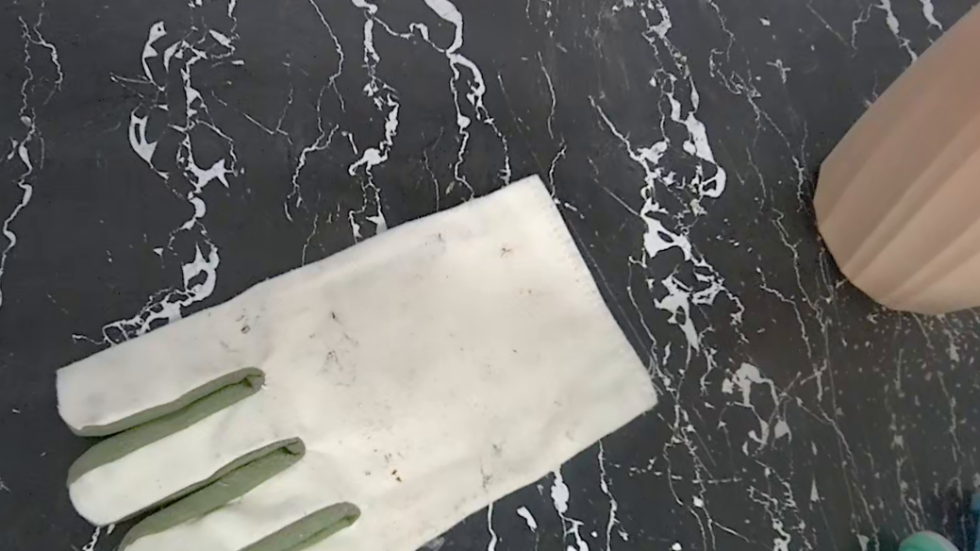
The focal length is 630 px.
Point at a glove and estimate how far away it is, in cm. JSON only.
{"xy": [349, 406], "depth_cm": 28.6}
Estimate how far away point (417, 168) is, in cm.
33.6
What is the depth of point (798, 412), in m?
0.33
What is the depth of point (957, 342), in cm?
36.0
